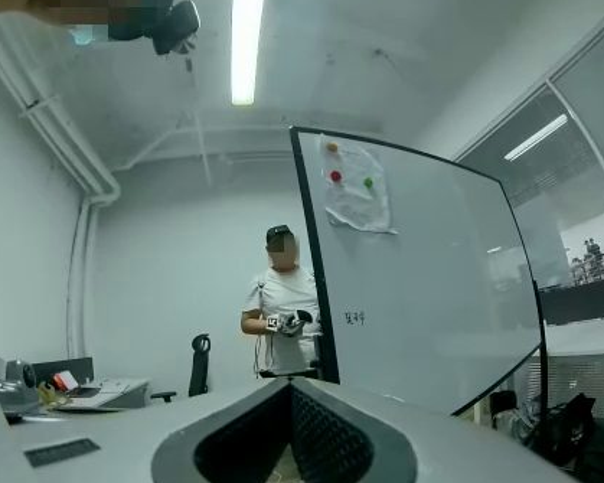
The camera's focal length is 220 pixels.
Operator: Distance of the surface at (x=446, y=343) from the lens? In metres, please.
Robot: ~0.51m
Operator: In three-dimensional space, how far apart are the surface at (x=100, y=214) and the surface at (x=185, y=356)? In metres, please.
Robot: ~2.00m
Operator: Seen from the camera, which is farther off, the surface at (x=385, y=264) or the surface at (x=214, y=304)?
Robot: the surface at (x=214, y=304)
Operator: distance from camera to the surface at (x=421, y=170)? In metres, please.
Robot: ~0.74m
Operator: distance from camera to the surface at (x=185, y=356)? In metres, please.
Robot: ~1.78m
